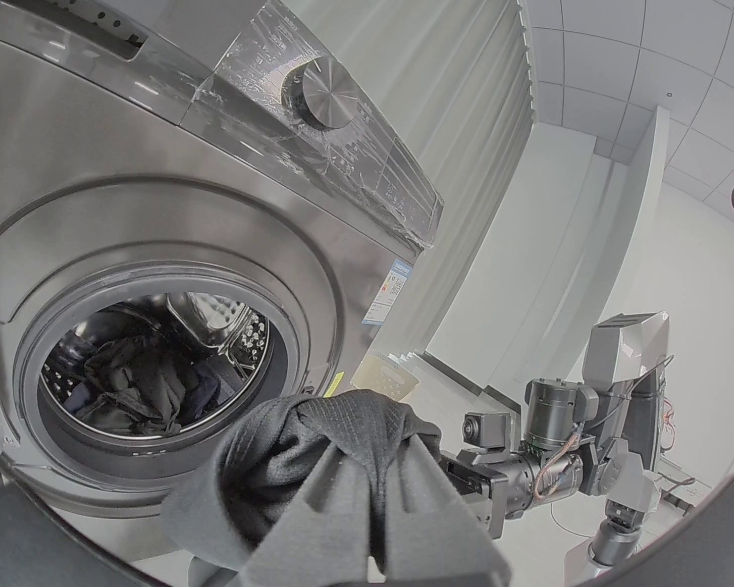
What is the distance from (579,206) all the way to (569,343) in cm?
132.3

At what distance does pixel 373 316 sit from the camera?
1.362 feet

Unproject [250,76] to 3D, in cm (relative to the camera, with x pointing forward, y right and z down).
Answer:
(13.2, -7.9, -14.3)

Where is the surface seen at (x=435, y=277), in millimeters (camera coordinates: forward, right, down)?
(1966, 527, -119)

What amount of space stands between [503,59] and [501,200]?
1.356m

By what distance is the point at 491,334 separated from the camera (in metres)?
2.320

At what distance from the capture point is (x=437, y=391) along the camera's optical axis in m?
1.976

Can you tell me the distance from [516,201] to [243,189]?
2749mm

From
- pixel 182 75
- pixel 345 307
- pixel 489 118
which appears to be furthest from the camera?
pixel 489 118

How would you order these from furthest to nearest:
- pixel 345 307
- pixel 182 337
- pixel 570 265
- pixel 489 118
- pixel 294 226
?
pixel 570 265, pixel 489 118, pixel 182 337, pixel 345 307, pixel 294 226

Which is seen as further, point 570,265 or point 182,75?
point 570,265

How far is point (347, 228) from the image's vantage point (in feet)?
0.916

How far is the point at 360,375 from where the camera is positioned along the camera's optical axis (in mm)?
1122

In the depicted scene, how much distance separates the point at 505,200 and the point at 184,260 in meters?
2.783

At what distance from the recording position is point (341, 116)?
187mm

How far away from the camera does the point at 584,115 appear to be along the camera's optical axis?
1717 millimetres

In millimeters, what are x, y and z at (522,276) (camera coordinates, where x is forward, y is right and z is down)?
(2234, 1455, -142)

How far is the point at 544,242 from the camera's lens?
215.1 cm

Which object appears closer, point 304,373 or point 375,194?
point 375,194

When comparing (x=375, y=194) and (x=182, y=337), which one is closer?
(x=375, y=194)

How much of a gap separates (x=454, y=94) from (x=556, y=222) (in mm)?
1742

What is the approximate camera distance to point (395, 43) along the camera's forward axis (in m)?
0.705

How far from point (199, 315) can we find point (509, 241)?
8.364ft
